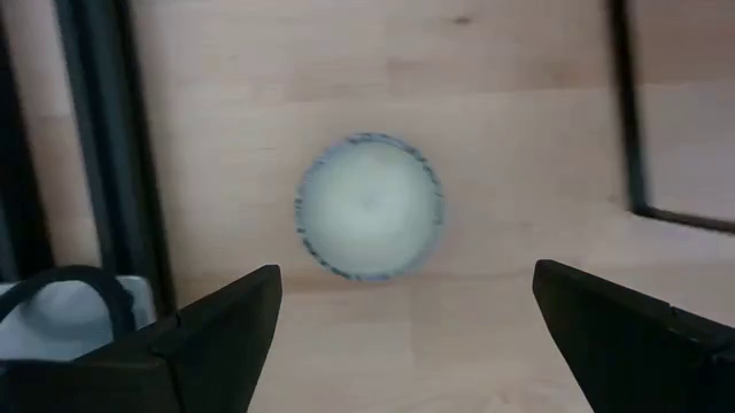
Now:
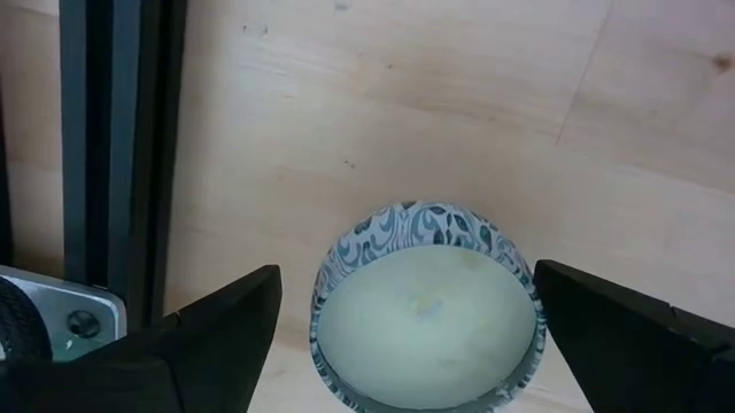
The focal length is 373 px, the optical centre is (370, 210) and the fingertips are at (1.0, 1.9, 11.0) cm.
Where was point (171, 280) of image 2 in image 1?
[178, 270]
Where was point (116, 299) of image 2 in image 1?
[144, 278]
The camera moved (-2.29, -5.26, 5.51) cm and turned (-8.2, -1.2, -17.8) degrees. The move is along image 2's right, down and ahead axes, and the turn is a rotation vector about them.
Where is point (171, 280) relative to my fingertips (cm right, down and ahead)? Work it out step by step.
In image 1: (178, 270)
Lens distortion: small
With the camera's turn undone = (178, 270) rotated by (8.2, 1.2, 17.8) degrees = (187, 157)
Disparity in y = 157 - 280 = -123 px
Pixels from centre = 157 - 210 = -53 px
Depth = (focal length * move down - pixels from centre * move ahead) / disparity = (373 * (-5.26) - (-53) * 5.51) / (-123) = (-1961.98 - (-292.03)) / (-123) = -1669.95 / (-123) = 13.6 cm
Right of the camera = (x - centre x) * depth / focal length = (171 - 370) * 13.6 / 373 = -7.3 cm
Down from the camera = (y - centre y) * depth / focal length = (280 - 210) * 13.6 / 373 = 2.6 cm
Offset = (right, down, depth) - fingertips = (-7.3, 2.6, 13.6) - (1.0, 1.9, 11.0) = (-8.3, 0.7, 2.6) cm
Would the fingertips close on that exact spot? no
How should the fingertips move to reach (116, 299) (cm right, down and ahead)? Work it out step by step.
In image 1: (144, 278)
Lens distortion: small
With the camera's turn undone = (144, 278) rotated by (8.2, 1.2, 17.8) degrees = (153, 155)
Disparity in y = 155 - 299 = -144 px
Pixels from centre = 155 - 210 = -55 px
Depth = (focal length * move down - pixels from centre * move ahead) / disparity = (373 * (-5.26) - (-55) * 5.51) / (-144) = (-1961.98 - (-303.05)) / (-144) = -1658.93 / (-144) = 11.5 cm
Right of the camera = (x - centre x) * depth / focal length = (116 - 370) * 11.5 / 373 = -7.8 cm
Down from the camera = (y - centre y) * depth / focal length = (299 - 210) * 11.5 / 373 = 2.7 cm
Offset = (right, down, depth) - fingertips = (-7.8, 2.7, 11.5) - (1.0, 1.9, 11.0) = (-8.8, 0.8, 0.5) cm
Would the fingertips close on that exact spot? no
